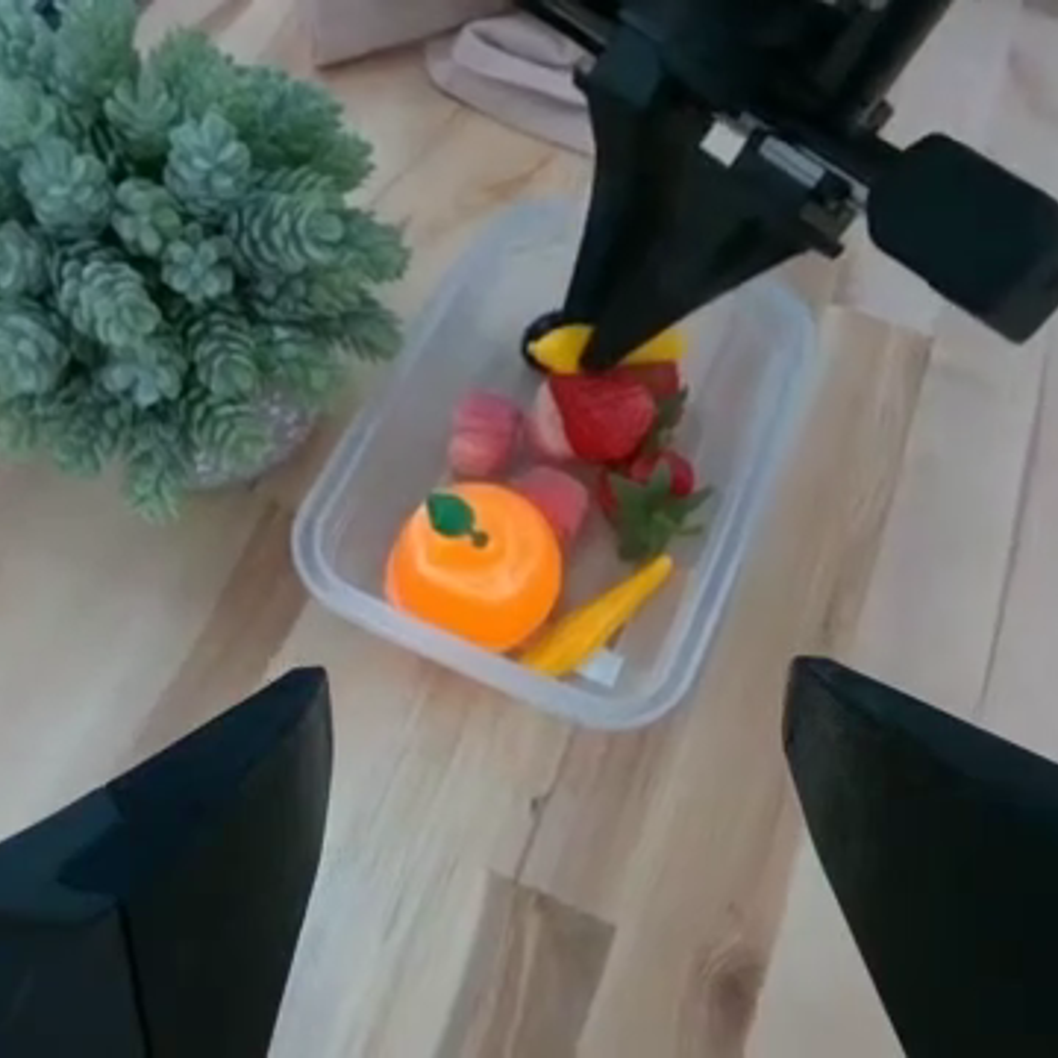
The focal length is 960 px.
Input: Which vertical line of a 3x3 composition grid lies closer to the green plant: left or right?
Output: Left.
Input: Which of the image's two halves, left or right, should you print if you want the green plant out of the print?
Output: Right.
